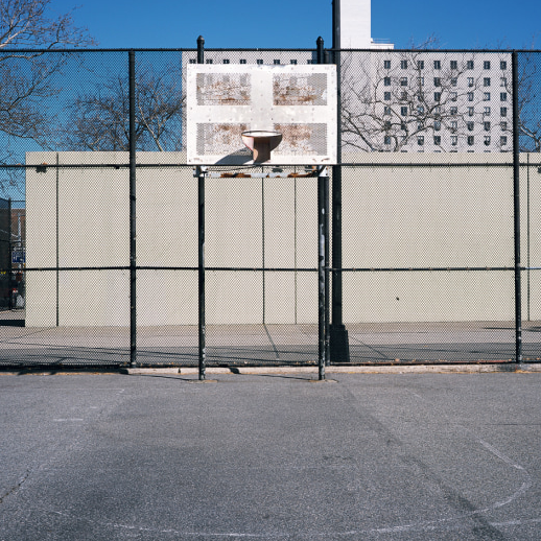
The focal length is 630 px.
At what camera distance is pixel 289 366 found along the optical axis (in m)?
9.95

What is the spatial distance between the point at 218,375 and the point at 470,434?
4485 mm

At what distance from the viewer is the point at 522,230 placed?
60.2 ft

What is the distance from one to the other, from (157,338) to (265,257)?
4.82 m

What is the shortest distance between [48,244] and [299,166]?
36.9 ft

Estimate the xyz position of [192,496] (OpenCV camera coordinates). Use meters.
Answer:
(-0.54, 1.58, 4.39)

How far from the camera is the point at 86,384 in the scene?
8.84m

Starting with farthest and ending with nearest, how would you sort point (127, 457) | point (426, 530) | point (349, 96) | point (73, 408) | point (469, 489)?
1. point (349, 96)
2. point (73, 408)
3. point (127, 457)
4. point (469, 489)
5. point (426, 530)

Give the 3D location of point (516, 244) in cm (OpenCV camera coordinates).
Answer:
(368, -38, 932)

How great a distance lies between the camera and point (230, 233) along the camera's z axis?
1818 centimetres

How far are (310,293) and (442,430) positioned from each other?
12.0 meters

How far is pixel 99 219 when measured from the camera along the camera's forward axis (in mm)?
17938

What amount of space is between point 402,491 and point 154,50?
292 inches

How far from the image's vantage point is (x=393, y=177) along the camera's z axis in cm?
1851

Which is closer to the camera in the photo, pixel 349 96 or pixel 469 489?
pixel 469 489

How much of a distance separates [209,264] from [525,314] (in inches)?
373

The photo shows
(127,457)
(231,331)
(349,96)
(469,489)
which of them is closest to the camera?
(469,489)

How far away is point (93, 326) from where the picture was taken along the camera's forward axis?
17.7 m

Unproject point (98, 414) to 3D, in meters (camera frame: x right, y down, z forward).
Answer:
(-1.90, 1.59, 6.99)

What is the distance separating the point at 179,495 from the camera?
4411 millimetres

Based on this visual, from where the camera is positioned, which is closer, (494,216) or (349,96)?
(494,216)

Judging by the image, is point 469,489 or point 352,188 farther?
point 352,188

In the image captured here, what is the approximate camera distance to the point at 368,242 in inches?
728
